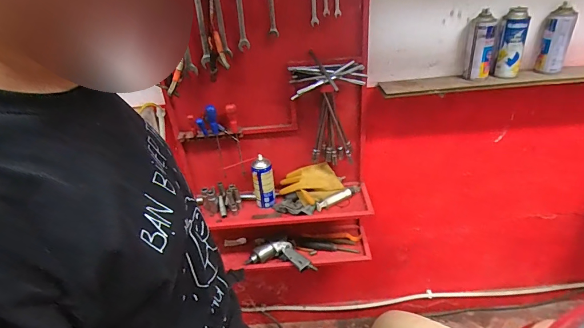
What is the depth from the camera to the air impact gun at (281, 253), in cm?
123.7
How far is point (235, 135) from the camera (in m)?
1.116
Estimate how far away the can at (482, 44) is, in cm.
100.2
